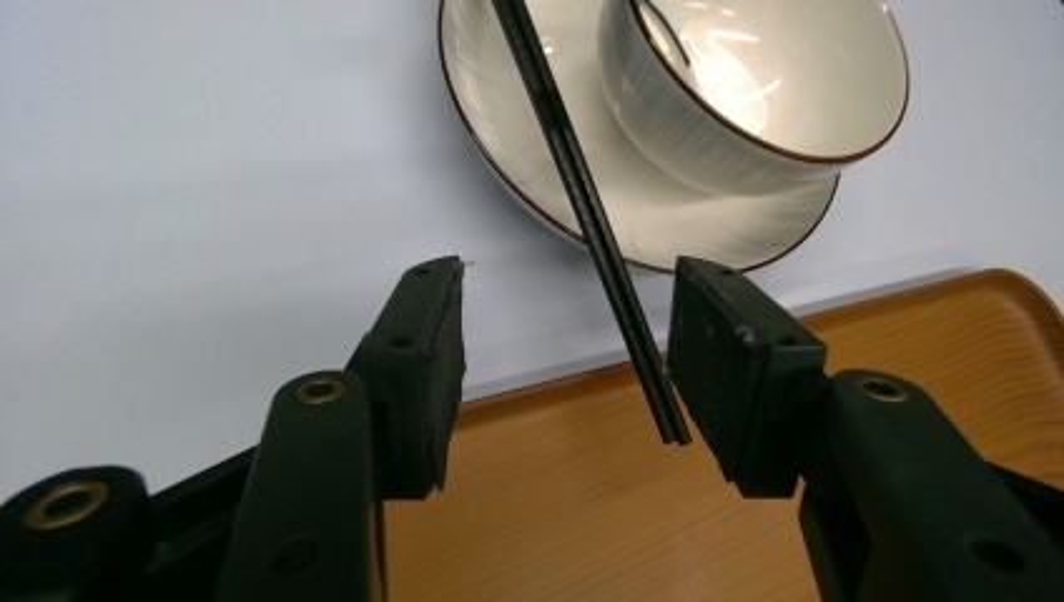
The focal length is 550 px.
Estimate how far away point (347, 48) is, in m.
0.211
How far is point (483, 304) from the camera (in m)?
0.196
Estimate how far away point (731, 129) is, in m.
0.163
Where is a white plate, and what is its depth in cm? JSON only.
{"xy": [671, 219], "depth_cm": 22.8}
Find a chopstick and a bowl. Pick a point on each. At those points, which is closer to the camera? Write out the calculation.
Chopstick: pixel (643, 349), depth: about 16.7 cm
Bowl: pixel (756, 89), depth: about 23.5 cm
Compare the depths: 16.7 < 23.5
Answer: chopstick
